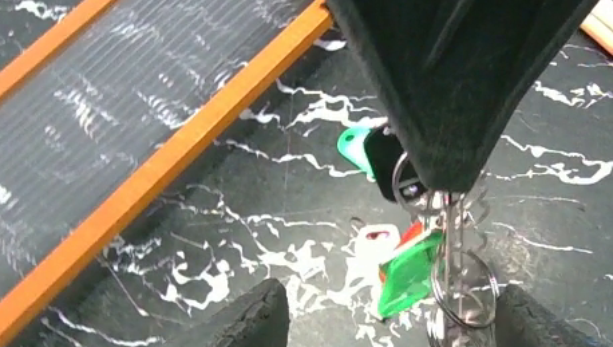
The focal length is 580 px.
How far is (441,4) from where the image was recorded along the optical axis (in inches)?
4.25

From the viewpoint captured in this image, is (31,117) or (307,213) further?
(31,117)

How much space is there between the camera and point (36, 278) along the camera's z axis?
14.02 inches

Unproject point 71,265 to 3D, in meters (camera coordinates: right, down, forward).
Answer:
(-0.133, 0.054, 0.353)

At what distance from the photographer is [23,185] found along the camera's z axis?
1.414 feet

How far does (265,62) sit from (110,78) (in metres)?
0.139

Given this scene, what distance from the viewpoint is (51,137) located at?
447 mm

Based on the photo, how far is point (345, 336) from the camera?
298 millimetres

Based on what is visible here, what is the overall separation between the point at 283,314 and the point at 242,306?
0.019m

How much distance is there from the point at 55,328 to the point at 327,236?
0.563ft

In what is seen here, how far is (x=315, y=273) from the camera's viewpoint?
32.3 centimetres

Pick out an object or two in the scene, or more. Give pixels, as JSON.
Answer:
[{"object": "keyring", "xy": [465, 284]}]

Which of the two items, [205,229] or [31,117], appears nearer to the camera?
[205,229]

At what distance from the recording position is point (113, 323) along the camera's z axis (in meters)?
0.351

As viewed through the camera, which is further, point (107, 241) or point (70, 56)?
point (70, 56)

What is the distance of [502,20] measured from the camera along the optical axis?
4.42 inches

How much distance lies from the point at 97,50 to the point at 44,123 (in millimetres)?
70

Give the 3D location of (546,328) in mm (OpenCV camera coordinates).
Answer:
(44, 28, 99)
